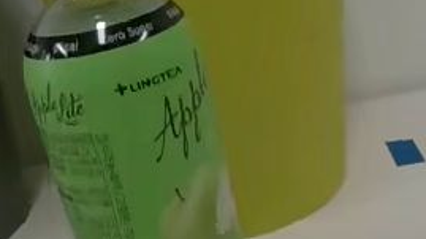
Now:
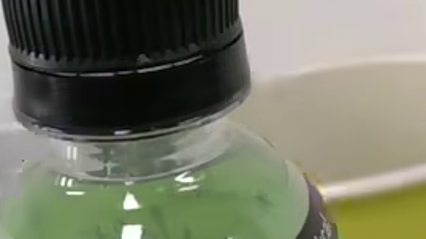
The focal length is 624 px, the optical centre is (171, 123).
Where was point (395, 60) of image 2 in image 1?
out of view
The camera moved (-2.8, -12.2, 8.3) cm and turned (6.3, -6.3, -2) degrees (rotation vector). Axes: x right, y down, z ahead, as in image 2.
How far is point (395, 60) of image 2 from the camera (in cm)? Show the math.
Match in image 1: out of view, so can't triangulate
Depth by eye ≈ 36.0 cm
